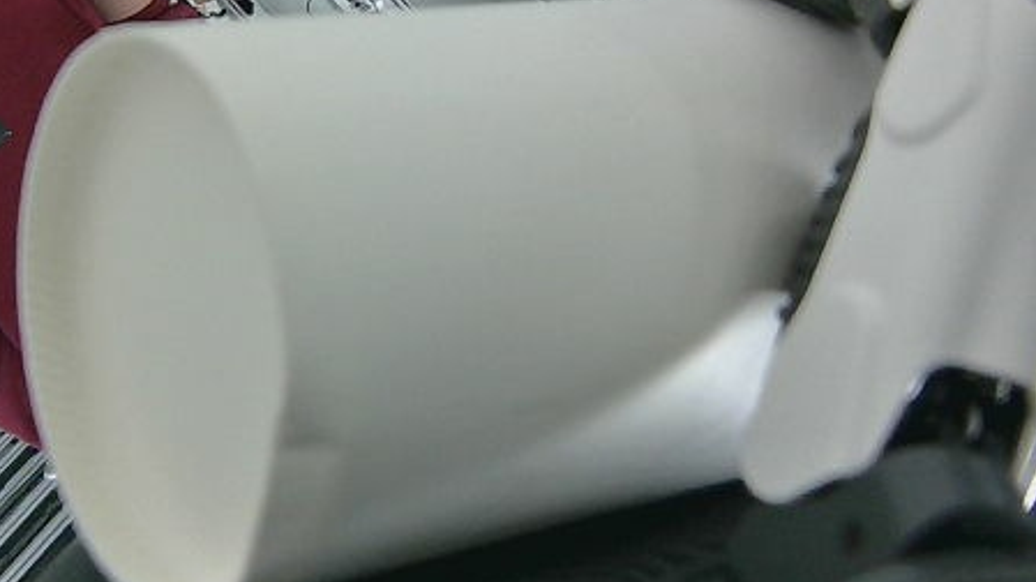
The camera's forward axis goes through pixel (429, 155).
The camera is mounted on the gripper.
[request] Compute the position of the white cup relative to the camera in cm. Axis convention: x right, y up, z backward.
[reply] [-0.3, -1.1, -8.8]
